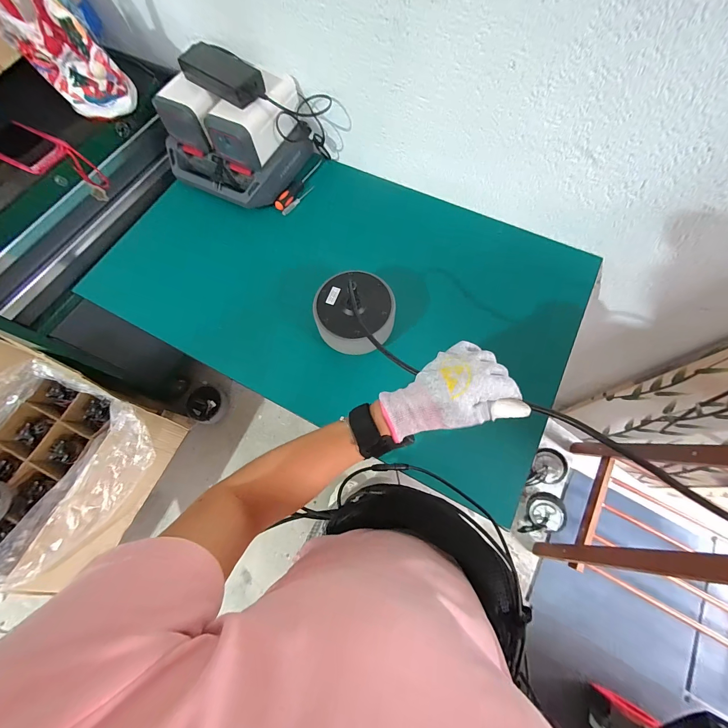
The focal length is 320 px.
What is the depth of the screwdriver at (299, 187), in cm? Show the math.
Edge pixels: (273, 206), (324, 160)
Actual size across the view ≈ 16.6 cm
Size in the image = sqrt((324 - 273)^2 + (206 - 160)^2) = 69 px
Depth = focal length * actual size / size in the image = 320 * 16.6 / 69 = 77.0 cm
